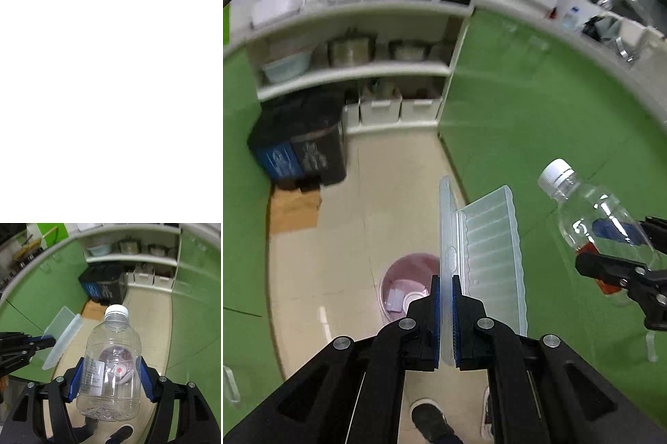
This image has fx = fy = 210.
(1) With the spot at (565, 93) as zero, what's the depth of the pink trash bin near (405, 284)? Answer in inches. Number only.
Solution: 10.9
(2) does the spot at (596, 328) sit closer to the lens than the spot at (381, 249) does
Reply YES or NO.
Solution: YES
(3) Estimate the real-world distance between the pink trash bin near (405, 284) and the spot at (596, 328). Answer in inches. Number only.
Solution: 21.5
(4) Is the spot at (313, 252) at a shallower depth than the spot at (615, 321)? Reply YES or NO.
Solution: NO
